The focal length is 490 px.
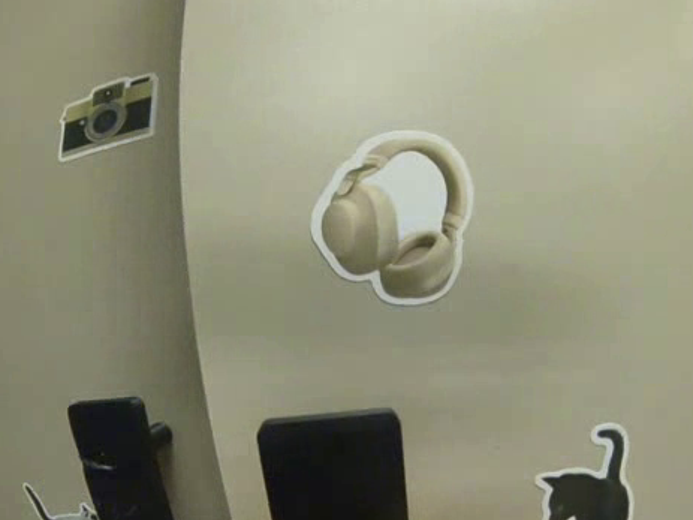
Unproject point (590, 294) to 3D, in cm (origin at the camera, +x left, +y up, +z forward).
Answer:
(-8.0, -0.9, 14.3)

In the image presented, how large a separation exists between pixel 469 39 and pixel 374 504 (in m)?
0.168

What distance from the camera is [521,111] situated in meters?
0.147

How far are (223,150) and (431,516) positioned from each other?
0.489ft

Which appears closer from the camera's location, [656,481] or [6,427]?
[656,481]

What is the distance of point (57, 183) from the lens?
7.80 inches

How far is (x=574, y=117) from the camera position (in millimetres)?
147

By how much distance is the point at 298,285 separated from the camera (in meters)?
0.138

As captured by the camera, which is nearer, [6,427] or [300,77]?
[300,77]

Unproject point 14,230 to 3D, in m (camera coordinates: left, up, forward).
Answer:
(0.163, 0.029, 0.199)

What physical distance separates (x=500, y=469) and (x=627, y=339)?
0.068m

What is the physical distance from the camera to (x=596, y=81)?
14.9 cm

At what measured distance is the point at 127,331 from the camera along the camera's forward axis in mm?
188

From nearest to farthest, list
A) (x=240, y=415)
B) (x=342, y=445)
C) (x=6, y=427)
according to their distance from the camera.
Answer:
(x=342, y=445), (x=240, y=415), (x=6, y=427)

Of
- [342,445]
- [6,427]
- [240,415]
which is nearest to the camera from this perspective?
[342,445]

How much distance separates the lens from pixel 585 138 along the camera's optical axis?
5.77 inches

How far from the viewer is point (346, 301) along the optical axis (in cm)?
13.8

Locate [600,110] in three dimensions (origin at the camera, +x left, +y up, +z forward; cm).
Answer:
(-8.7, 6.7, 14.8)

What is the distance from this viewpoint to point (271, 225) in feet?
0.460

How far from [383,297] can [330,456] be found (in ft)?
0.179

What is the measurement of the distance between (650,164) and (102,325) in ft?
0.755

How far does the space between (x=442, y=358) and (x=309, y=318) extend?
0.138 ft

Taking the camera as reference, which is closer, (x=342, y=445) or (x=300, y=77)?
(x=342, y=445)
